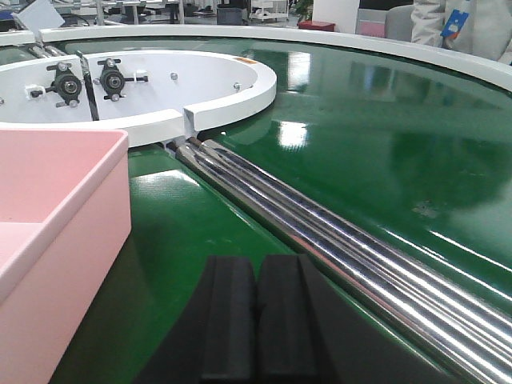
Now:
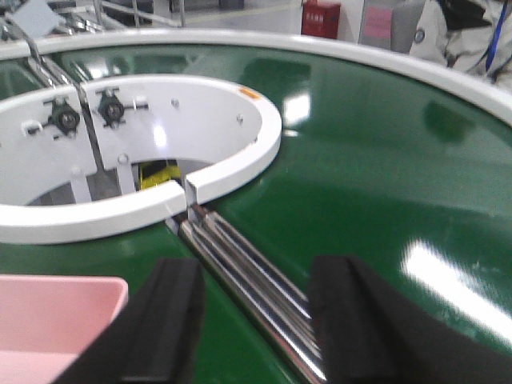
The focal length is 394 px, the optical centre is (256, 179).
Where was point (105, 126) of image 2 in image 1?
[105, 97]
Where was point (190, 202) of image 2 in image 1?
[187, 134]
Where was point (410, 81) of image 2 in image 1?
[401, 59]
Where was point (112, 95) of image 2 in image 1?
[113, 66]
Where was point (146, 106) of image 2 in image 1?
[145, 79]
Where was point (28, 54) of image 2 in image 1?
[32, 41]
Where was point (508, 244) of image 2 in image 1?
[496, 159]
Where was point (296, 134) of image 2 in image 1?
[291, 92]
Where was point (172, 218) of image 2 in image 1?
[170, 144]
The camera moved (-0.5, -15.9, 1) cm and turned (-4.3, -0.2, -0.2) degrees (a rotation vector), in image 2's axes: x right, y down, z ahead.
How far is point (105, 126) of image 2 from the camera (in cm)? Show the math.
In image 1: (105, 97)
Lens distortion: small
Without the rotation = (105, 97) rotated by (4.3, 0.2, 0.2) degrees = (104, 65)
Shift in y = 65 - 126 = -61 px
Pixels from centre = 65 - 179 = -114 px
Depth = (focal length * move down - pixels from centre * move ahead) / shift = (394 * (-15.9) - (-114) * 1) / (-61) = (-6264.6 - (-114)) / (-61) = -6150.6 / (-61) = 100.8 cm
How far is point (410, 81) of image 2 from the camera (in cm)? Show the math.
In image 1: (401, 59)
Lens distortion: small
Without the rotation = (401, 59) rotated by (4.3, 0.2, 0.2) degrees = (407, 26)
Shift in y = 26 - 81 = -55 px
Pixels from centre = 26 - 179 = -153 px
Depth = (focal length * move down - pixels from centre * move ahead) / shift = (394 * (-15.9) - (-153) * 1) / (-55) = (-6264.6 - (-153)) / (-55) = -6111.6 / (-55) = 111.1 cm
